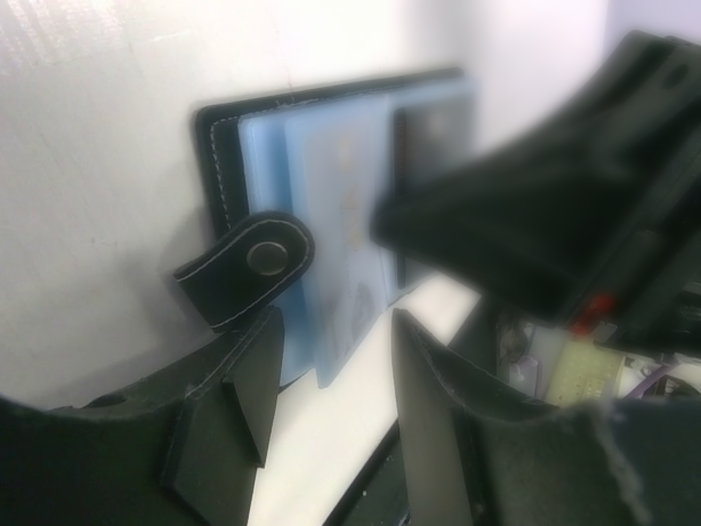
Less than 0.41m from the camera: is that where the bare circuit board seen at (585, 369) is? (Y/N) N
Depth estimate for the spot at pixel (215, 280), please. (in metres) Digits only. 0.120
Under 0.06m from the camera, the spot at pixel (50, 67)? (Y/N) N
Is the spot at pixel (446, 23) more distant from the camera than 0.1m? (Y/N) Y
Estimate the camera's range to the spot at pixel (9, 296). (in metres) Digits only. 0.091
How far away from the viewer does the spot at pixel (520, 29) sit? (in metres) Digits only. 0.294
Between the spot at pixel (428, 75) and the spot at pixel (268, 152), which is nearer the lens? spot at pixel (268, 152)
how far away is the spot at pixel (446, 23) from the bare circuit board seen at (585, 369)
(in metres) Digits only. 0.608
